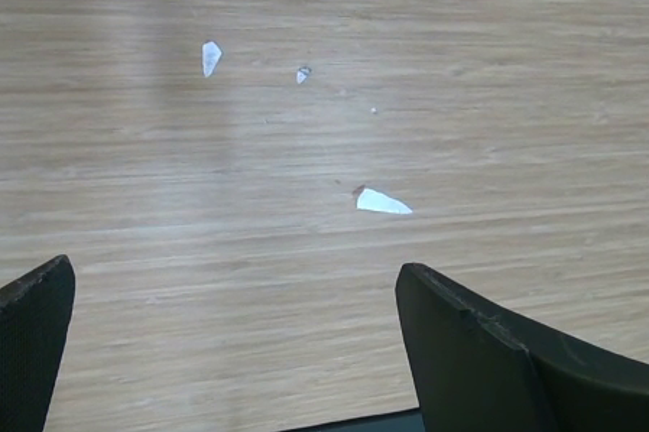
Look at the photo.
Prompt: how much to nudge the hand left or right for the small paper scrap at column 375, row 201
(Unit: inches) Roughly is fine.
Response: 3in to the right

Prompt: How far must the jaws travel forward to reach the level of the small paper scrap at column 375, row 201 (inches)? Roughly is fine.
Response: approx. 5in

